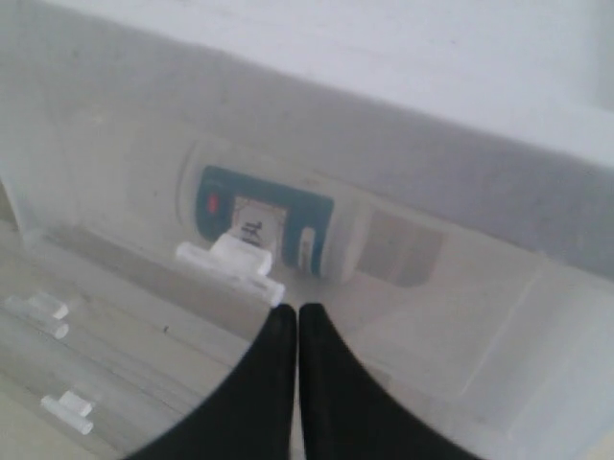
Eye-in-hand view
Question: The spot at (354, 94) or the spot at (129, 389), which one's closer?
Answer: The spot at (354, 94).

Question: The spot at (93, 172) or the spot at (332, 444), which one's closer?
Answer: The spot at (332, 444).

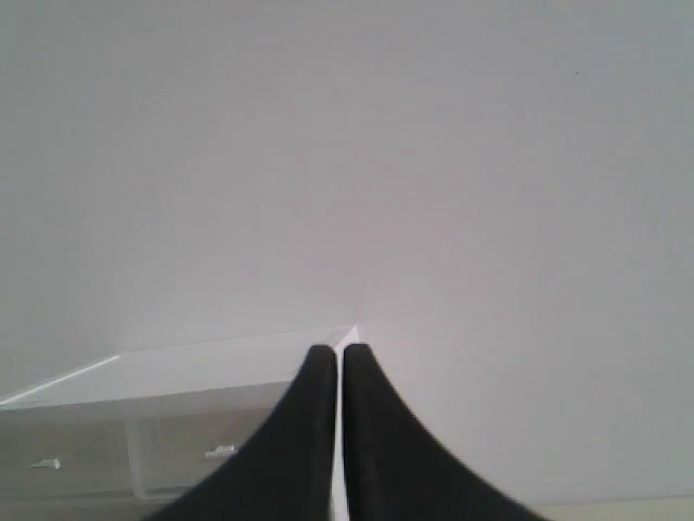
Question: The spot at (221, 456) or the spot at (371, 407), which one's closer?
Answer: The spot at (371, 407).

